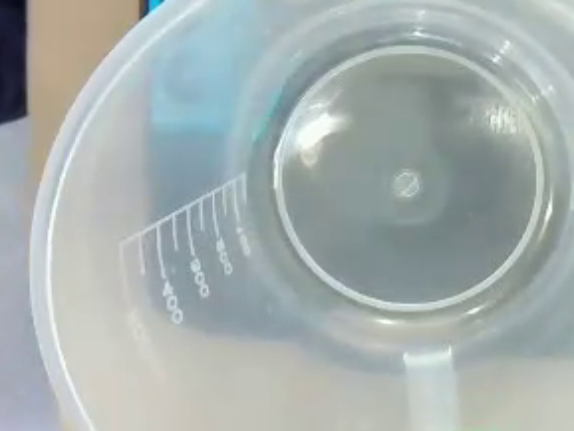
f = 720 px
the surface at column 86, row 36 distance from viewpoint = 0.420 metres
the surface at column 10, row 259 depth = 1.505 metres
the surface at column 12, row 328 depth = 1.550 metres
closer to camera (the surface at column 84, row 46 vs the surface at column 340, row 279) = the surface at column 340, row 279
the surface at column 6, row 199 z-depth = 1.472 metres
the surface at column 348, row 229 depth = 0.175 metres
the surface at column 348, row 229 ↔ the surface at column 6, row 199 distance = 1.437 metres
